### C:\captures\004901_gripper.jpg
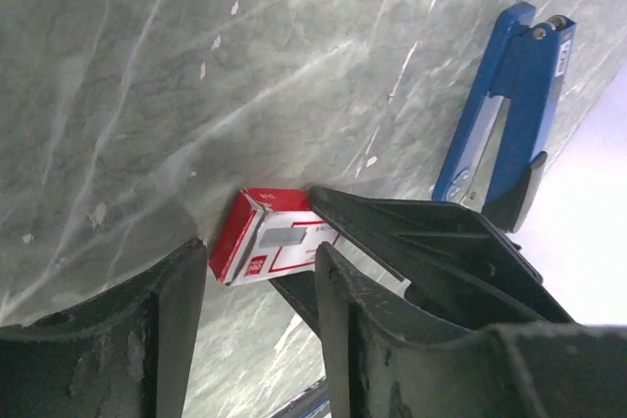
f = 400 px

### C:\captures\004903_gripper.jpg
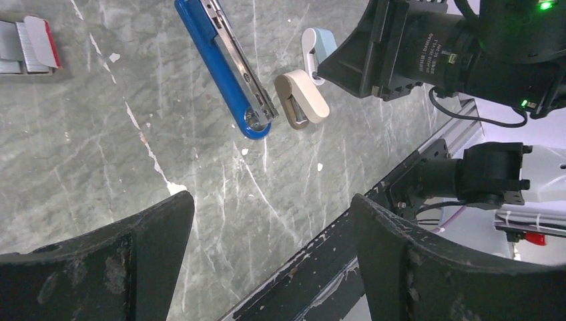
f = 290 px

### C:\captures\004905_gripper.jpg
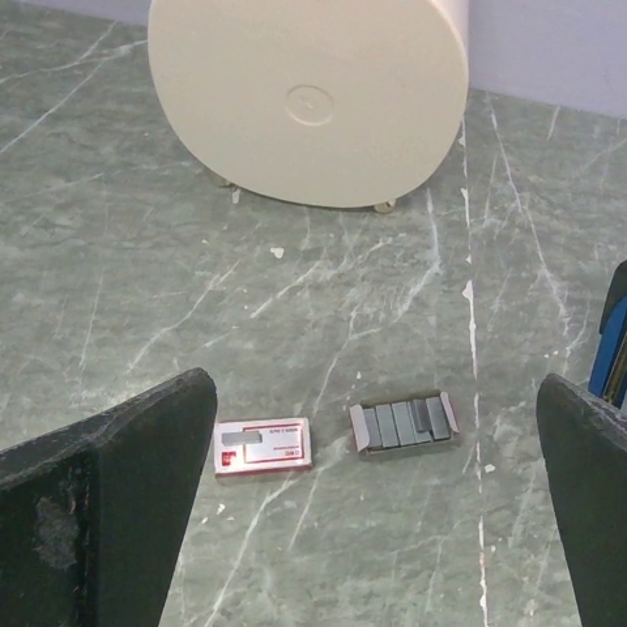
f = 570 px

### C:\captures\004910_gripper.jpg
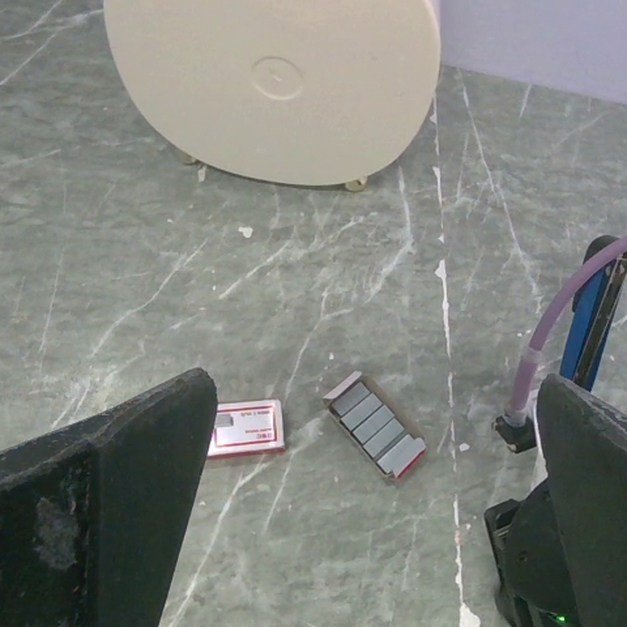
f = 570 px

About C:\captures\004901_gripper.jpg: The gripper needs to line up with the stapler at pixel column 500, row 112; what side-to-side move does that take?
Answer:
Right 15.0 cm.
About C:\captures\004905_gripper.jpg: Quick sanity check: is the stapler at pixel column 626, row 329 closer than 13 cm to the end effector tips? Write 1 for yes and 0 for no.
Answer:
0
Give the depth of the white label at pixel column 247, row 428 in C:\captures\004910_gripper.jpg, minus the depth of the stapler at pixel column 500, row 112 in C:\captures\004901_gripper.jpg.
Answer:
14.6 cm.
